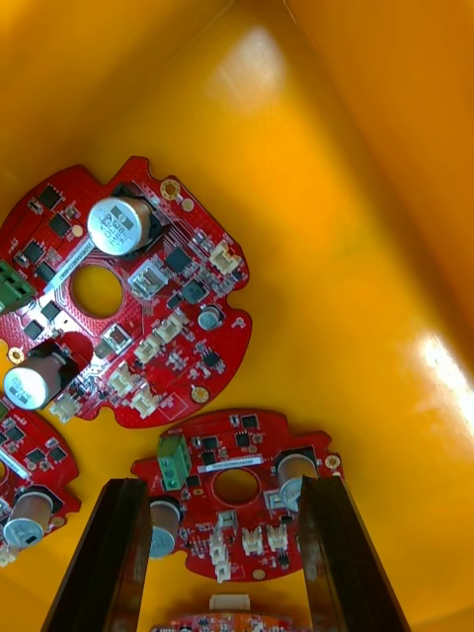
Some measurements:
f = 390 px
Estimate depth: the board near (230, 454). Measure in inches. 6.4 in.
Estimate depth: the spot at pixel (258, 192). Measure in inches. 4.8 in.
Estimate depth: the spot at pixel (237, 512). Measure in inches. 6.7 in.
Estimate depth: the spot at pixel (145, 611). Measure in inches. 8.6 in.
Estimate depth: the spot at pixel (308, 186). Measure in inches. 4.8 in.
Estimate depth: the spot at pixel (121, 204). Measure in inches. 4.0 in.
